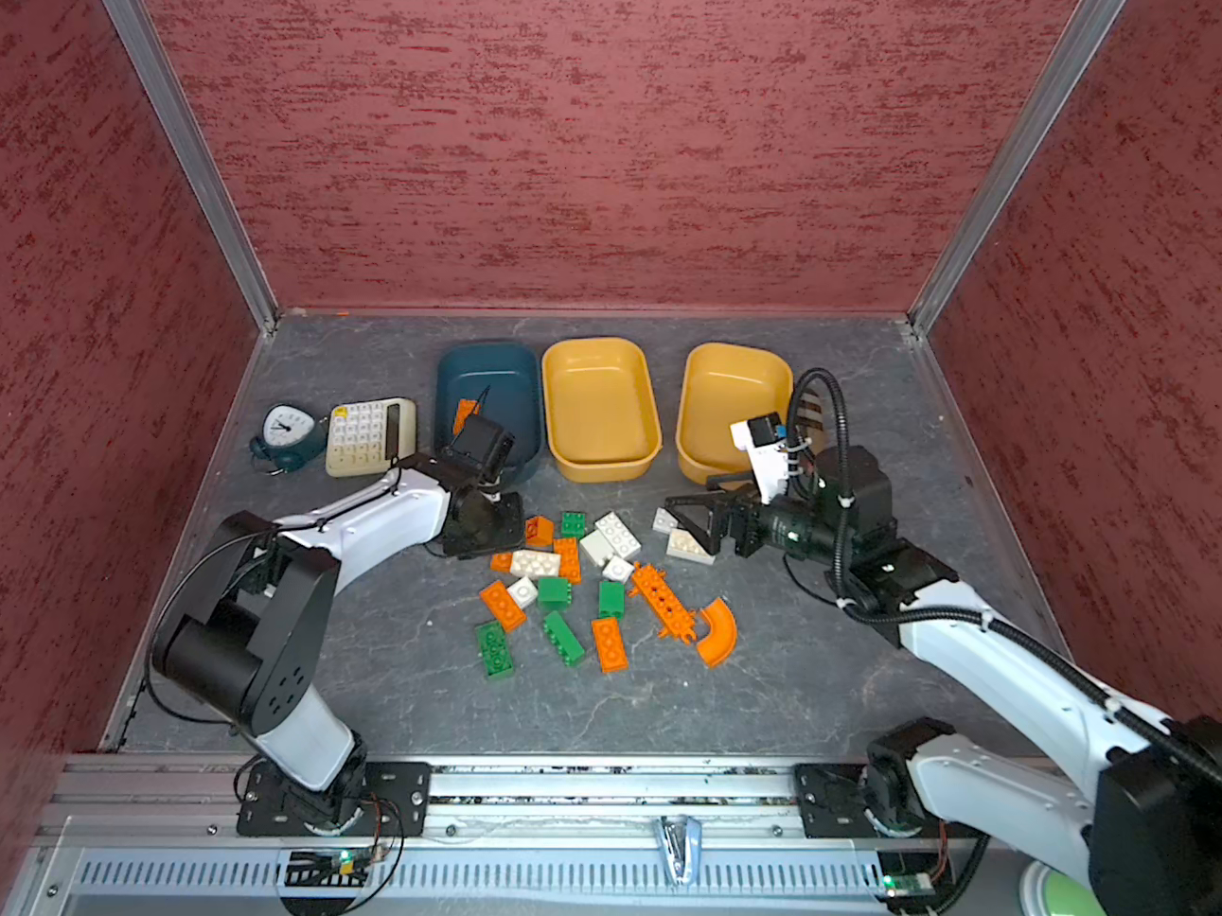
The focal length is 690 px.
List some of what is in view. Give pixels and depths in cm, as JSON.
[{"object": "green lego cube", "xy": [611, 597], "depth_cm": 87.4}, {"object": "aluminium front rail", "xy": [123, 797], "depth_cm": 76.0}, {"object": "orange curved lego piece", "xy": [718, 644], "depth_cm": 86.1}, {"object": "orange long lego beam", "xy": [650, 586], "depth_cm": 90.4}, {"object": "green long lego brick", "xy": [564, 639], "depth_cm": 85.0}, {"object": "orange 2x4 lego", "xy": [611, 654], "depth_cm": 85.2}]
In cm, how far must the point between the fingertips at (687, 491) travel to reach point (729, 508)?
9.6
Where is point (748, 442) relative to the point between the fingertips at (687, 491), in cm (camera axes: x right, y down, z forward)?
5.3, -6.5, -7.1
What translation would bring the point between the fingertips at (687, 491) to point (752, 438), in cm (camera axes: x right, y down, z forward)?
5.6, -6.9, -7.4
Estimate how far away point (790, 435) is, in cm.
71.1
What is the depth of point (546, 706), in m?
0.820
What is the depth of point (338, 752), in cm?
63.6
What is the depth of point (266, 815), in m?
0.738
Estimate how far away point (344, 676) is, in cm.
84.3
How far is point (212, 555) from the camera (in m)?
0.456
